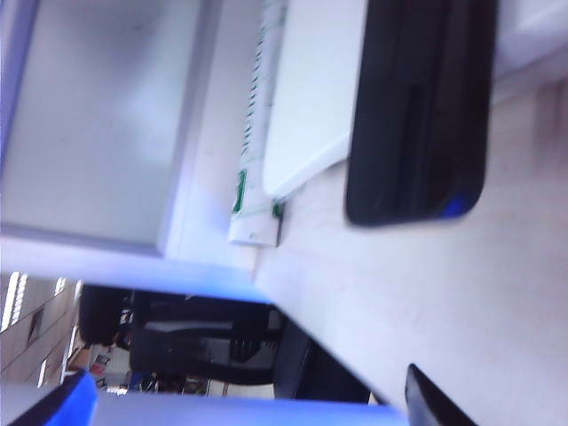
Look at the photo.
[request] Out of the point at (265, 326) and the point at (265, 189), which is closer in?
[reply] The point at (265, 189) is nearer.
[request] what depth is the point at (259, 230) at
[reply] Somewhere near 545 millimeters.
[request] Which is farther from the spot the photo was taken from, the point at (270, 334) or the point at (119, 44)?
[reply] The point at (270, 334) is the farther one.
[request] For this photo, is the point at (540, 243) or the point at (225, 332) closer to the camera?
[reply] Pretty sure it's the point at (540, 243).
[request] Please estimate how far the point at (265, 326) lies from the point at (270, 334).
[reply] roughly 36 millimeters
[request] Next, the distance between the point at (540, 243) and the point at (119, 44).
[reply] approx 670 millimeters
